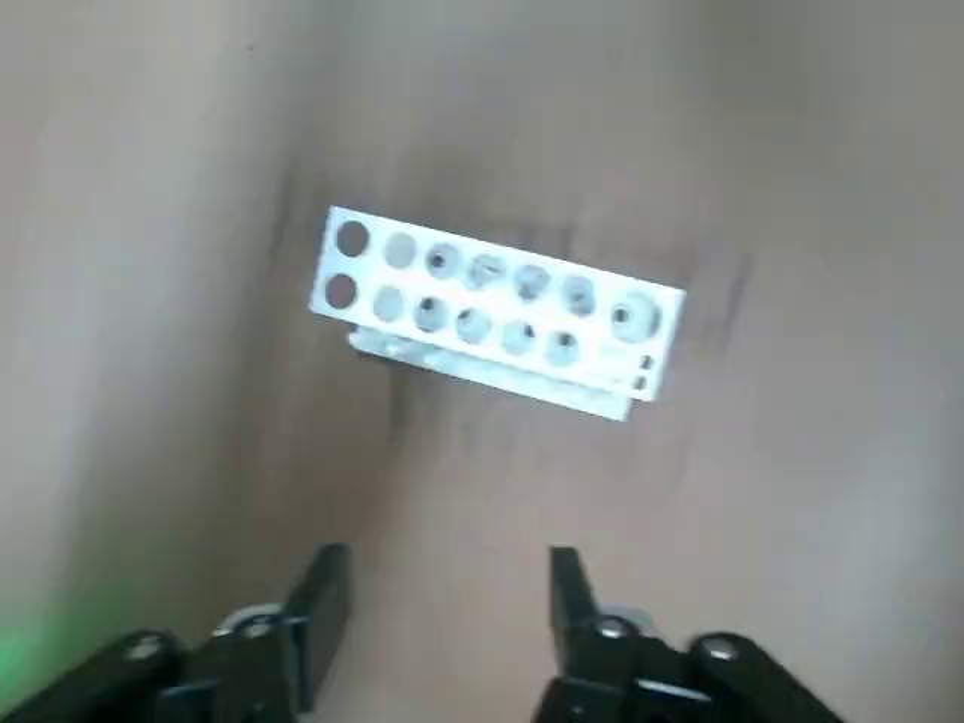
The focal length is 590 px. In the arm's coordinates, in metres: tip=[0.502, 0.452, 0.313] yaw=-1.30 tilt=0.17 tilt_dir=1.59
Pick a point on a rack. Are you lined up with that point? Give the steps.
Rack: pixel (497, 309)
Spot straight below the gripper: (538, 405)
Gap right in the picture ≈ -0.018 m
Gap up in the picture ≈ 0.073 m
Picture right, in the arm's axes = (cos(yaw), sin(yaw)) = (cos(-1.30), sin(-1.30)) = (0.267, -0.964)
Picture up, in the arm's axes = (-sin(yaw), cos(yaw)) = (0.964, 0.267)
Move = gap right × picture right + gap up × picture up = -0.018 × (0.267, -0.964) + 0.073 × (0.964, 0.267) = (0.066, 0.037) m
Goal = tip + move = (0.502, 0.452) + (0.066, 0.037) = (0.568, 0.489) m
Distance to move = √(0.066² + 0.037²) = 0.076 m
Lined up (within 0.02 m)? 0.076 ≥ 0.02, so no
